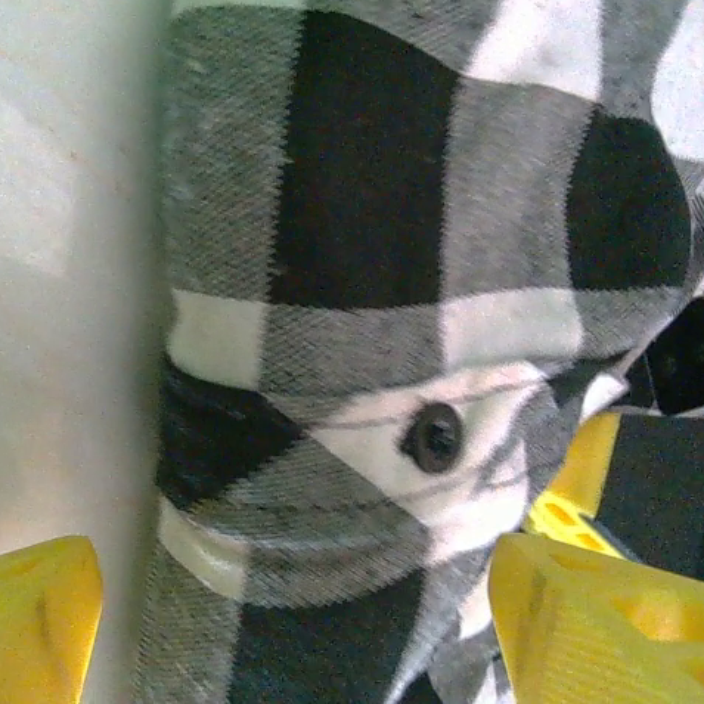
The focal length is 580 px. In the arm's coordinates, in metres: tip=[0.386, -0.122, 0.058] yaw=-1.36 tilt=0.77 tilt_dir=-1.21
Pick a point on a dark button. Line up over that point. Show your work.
Dark button: pixel (434, 436)
Going straight down, the gripper lands at: (293, 564)
Error right in the image ~ 0.023 m
Error up in the image ~ 0.019 m
Image right, in the arm's axes = (cos(yaw), sin(yaw)) = (cos(-1.36), sin(-1.36)) = (0.209, -0.978)
Image up, in the arm's axes = (-sin(yaw), cos(yaw)) = (0.978, 0.209)
Move = error right * image right + error up * image up = 0.023 * (0.209, -0.978) + 0.019 * (0.978, 0.209) = (0.023, -0.019) m
New position = tip + move = (0.386, -0.122) + (0.023, -0.019) = (0.409, -0.141) m
Distance to move = sqrt(0.023**2 + (-0.019)**2) = 0.030 m
Lined up already (within 0.02 m)? 0.030 >= 0.02, so no
